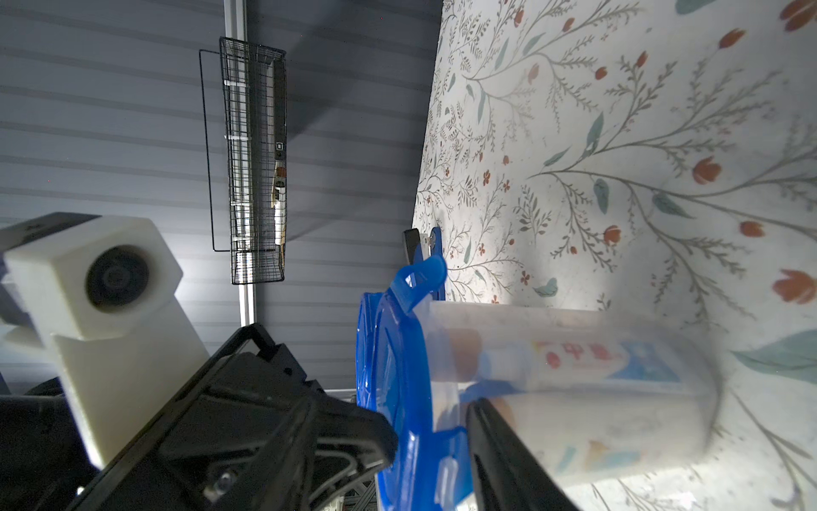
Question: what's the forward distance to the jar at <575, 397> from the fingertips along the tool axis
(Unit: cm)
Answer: 1.6 centimeters.

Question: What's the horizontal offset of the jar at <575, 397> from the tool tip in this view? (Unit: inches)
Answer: Right by 2.8 inches.

